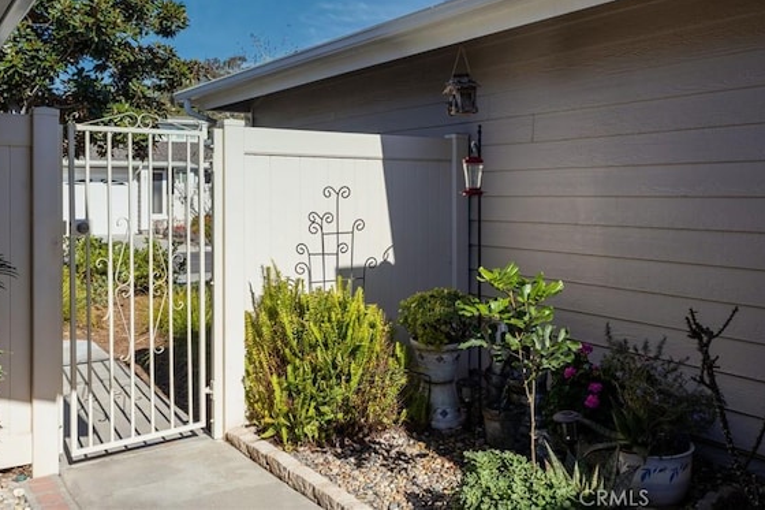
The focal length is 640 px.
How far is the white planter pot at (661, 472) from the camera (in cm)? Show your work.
Opposite edges: (693, 445), (649, 504)
Real size ≈ 33.6 cm
Size in pixels = √((693 − 649)² + (504 − 445)²) = 74 px
Distance from the camera = focal length × real size ÷ size in pixels = 640 × 33.6 ÷ 74 = 290.6 cm
